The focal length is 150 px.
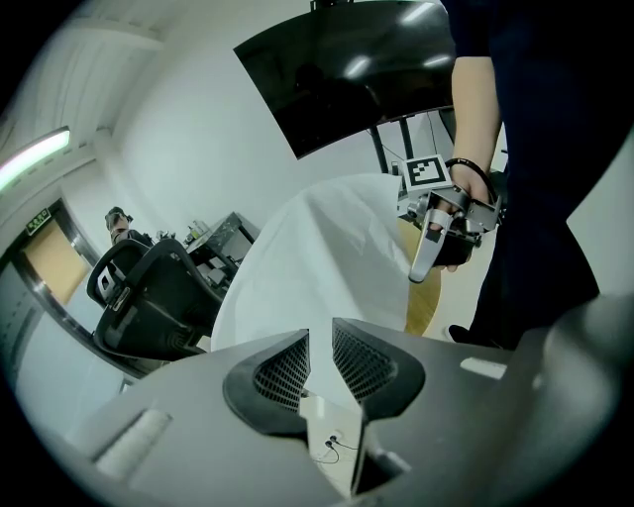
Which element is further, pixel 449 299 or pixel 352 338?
pixel 449 299

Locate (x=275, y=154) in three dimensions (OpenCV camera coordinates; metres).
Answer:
(-0.348, -0.738, 1.050)

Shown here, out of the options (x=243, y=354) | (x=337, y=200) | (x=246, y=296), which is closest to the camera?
(x=243, y=354)

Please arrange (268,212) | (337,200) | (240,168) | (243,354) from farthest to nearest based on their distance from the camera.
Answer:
(268,212) > (240,168) > (337,200) > (243,354)

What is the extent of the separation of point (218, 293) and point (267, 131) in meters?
1.150

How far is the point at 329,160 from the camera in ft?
3.549

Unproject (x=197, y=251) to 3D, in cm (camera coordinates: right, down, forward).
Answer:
(-100.1, 2.3, 103.1)

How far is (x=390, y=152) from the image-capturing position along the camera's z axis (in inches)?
39.03

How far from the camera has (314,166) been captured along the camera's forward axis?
111.4 cm

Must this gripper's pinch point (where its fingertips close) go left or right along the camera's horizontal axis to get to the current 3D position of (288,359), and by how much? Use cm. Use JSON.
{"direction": "left", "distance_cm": 2.6}

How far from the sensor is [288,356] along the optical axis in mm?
75

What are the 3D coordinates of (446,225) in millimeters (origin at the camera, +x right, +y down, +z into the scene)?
(171, -31, 167)

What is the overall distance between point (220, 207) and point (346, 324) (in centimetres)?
166.7

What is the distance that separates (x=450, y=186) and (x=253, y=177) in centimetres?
135.7

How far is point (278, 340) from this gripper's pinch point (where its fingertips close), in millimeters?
44

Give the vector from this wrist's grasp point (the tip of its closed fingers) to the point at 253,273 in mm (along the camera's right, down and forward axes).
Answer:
(-123, -9, 134)

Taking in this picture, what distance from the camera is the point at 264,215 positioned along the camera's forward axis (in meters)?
1.394

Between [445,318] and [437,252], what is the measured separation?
90.6 centimetres

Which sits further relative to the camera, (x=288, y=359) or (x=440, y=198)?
(x=440, y=198)

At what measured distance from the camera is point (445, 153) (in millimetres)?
942

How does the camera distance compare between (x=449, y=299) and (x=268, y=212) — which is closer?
(x=449, y=299)

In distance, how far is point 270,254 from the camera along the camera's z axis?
0.251 meters

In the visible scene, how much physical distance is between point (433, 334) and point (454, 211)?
2.930 feet

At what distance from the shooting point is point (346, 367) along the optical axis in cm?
8.3

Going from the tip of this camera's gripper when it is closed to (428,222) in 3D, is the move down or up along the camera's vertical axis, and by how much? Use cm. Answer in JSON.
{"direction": "up", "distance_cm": 8.9}

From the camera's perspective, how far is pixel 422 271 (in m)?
0.180

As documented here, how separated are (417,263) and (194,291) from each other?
73.3 cm
